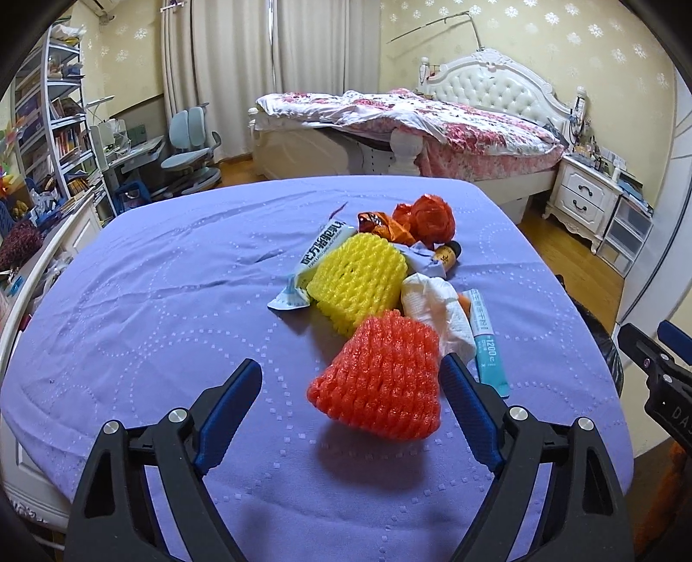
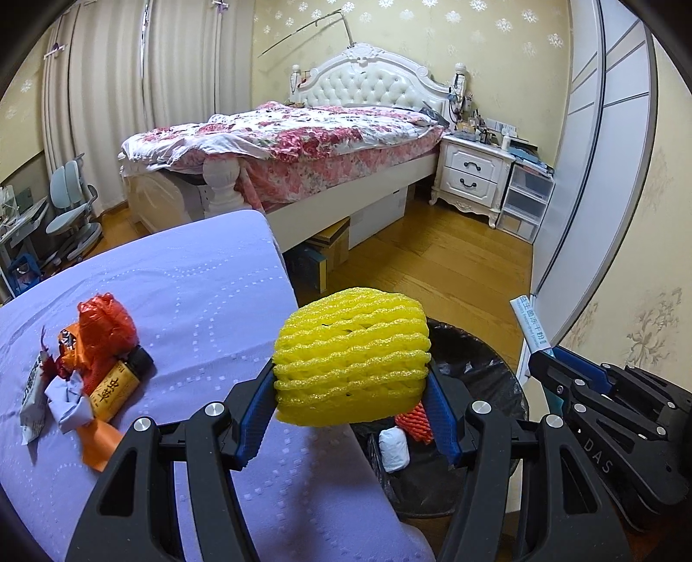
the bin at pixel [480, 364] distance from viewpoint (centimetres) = 34.0
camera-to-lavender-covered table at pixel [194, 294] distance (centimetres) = 21.8
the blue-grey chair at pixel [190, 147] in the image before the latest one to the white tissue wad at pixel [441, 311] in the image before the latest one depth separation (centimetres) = 168.1
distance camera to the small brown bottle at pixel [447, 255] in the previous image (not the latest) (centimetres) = 23.5
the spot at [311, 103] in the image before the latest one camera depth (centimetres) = 107.2
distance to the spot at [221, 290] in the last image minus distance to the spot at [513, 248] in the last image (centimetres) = -128.3
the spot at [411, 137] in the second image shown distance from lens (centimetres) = 121.7
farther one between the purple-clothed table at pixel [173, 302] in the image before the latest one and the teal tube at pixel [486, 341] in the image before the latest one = purple-clothed table
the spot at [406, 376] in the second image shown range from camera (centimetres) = 9.4
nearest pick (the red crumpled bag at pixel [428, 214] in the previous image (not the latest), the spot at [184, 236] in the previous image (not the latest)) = red crumpled bag at pixel [428, 214] in the previous image (not the latest)
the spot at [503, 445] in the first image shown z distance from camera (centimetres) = 5.8
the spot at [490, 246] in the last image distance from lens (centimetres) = 149.5
